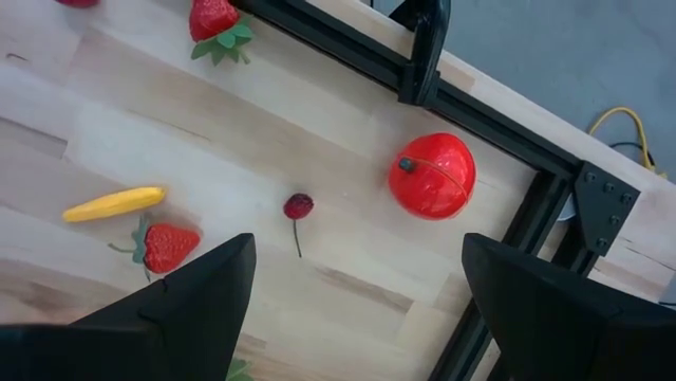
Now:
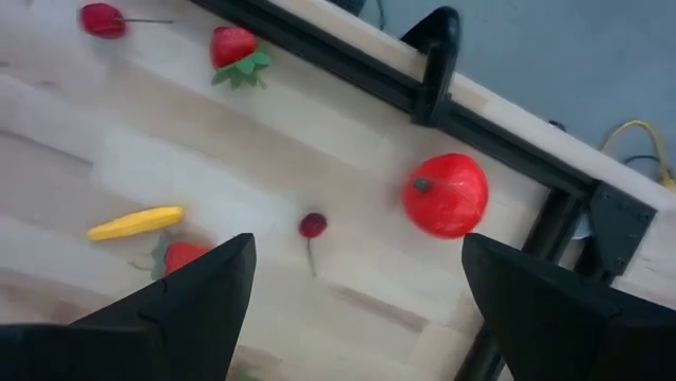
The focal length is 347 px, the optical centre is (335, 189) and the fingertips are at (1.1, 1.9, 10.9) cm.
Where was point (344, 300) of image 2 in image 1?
[330, 281]
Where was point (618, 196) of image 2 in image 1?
[602, 177]
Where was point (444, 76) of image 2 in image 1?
[432, 54]
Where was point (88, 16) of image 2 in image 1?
out of view
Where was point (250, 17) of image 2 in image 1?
out of view
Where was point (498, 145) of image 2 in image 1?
[485, 125]
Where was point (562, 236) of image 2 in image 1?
[547, 217]
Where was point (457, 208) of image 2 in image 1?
[443, 189]
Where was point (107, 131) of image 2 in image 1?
[81, 108]
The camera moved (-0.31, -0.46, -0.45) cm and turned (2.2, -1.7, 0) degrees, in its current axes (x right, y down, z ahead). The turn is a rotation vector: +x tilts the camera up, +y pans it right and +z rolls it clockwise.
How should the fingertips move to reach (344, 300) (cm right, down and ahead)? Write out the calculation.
Same point in image 1: (330, 281)
Lens distortion: small
Corrected for the turn = (330, 281) rotated by (-2.2, 1.7, 0) degrees = (340, 295)
Parallax in y = 295 - 300 = -5 px, too small to triangulate
Depth ≈ 27.3 cm
Right of the camera = (x - centre x) · depth / focal length = (344 - 335) · 27.3 / 347 = 0.7 cm
Down from the camera = (y - centre y) · depth / focal length = (300 - 189) · 27.3 / 347 = 8.7 cm
Offset = (right, down, depth) - fingertips = (0.7, 8.7, 27.3) - (1.1, 1.9, 10.9) = (-0.4, 6.8, 16.4) cm
Between the fingers? no
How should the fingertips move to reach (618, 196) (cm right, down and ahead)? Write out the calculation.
Same point in image 1: (602, 177)
Lens distortion: small
Corrected for the turn = (602, 177) rotated by (-2.2, 1.7, 0) degrees = (619, 190)
Parallax in y = 190 - 196 = -6 px, too small to triangulate
Depth ≈ 26.6 cm
Right of the camera ≈ 22.0 cm
Down from the camera ≈ 0.5 cm
Offset = (right, down, depth) - fingertips = (22.0, 0.5, 26.6) - (1.1, 1.9, 10.9) = (20.9, -1.4, 15.7) cm
Between the fingers? no
